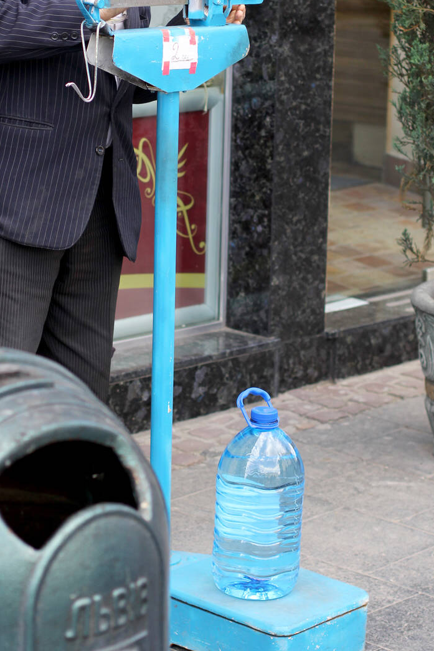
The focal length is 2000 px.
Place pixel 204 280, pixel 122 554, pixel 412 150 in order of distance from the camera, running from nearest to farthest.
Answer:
pixel 122 554 < pixel 412 150 < pixel 204 280

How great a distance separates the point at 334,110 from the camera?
36.1 ft

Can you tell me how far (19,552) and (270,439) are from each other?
3369 mm

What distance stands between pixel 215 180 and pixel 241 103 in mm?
484

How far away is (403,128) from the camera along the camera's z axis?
8324mm

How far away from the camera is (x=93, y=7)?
14.2 feet

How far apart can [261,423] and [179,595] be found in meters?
0.52

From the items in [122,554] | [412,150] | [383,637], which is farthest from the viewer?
[412,150]

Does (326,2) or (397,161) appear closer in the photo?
(326,2)

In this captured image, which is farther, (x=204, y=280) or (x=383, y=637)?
(x=204, y=280)

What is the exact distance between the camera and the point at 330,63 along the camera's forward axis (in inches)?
381

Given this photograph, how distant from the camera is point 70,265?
5490 millimetres

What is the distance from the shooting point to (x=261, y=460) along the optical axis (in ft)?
18.6

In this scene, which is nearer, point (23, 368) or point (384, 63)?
point (23, 368)

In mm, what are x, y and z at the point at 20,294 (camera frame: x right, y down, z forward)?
(-516, -80, 5259)

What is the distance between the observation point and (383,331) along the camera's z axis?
1072cm

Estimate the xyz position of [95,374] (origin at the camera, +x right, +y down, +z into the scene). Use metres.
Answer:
(-0.35, 0.14, 5.78)

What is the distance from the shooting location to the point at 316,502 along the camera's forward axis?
750 centimetres

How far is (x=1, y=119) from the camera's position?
16.8 feet

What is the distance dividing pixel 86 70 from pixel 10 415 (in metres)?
2.42

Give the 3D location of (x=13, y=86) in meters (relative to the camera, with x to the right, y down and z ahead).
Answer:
(-0.52, -0.61, 5.08)

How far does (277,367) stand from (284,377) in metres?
0.14

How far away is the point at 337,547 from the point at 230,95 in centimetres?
340
